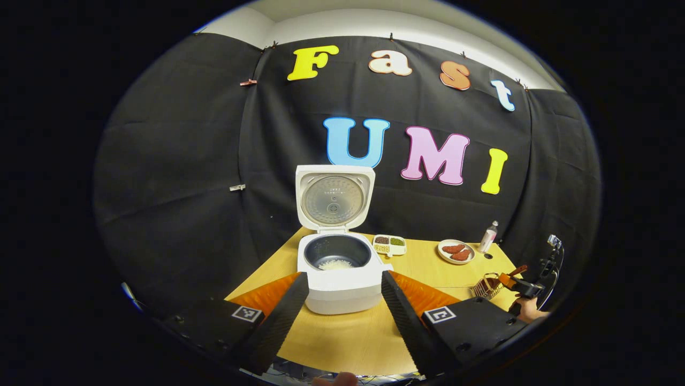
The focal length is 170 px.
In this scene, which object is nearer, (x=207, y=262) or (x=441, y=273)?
(x=441, y=273)

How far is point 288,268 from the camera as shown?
21.83 inches

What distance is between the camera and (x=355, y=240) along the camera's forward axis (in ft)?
1.77

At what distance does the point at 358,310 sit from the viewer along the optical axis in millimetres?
367

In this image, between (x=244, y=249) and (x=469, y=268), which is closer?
(x=469, y=268)

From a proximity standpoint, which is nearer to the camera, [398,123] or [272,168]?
[398,123]

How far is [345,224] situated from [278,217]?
577 mm

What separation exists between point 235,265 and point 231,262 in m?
0.04

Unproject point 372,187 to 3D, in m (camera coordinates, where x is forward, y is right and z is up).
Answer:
(0.519, 0.088, 0.032)

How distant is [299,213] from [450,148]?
2.553 feet

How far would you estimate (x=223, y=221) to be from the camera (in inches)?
30.20

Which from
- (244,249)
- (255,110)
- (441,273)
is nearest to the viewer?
(441,273)

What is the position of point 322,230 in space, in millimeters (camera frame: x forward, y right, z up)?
(572, -72, -133)

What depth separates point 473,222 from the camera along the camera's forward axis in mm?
802

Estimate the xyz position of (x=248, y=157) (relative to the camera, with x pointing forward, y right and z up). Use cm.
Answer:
(84.2, -54.3, 25.2)

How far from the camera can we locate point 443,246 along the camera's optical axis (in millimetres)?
710

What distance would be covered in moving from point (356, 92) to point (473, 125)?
0.65m

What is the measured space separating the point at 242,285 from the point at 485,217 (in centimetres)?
127.5

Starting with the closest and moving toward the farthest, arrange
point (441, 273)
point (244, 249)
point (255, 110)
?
point (441, 273) < point (255, 110) < point (244, 249)

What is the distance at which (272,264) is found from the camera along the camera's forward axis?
1.854 feet

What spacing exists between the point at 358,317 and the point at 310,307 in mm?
140

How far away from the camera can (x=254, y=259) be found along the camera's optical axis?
100.7 centimetres

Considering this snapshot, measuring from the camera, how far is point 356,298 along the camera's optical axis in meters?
0.33
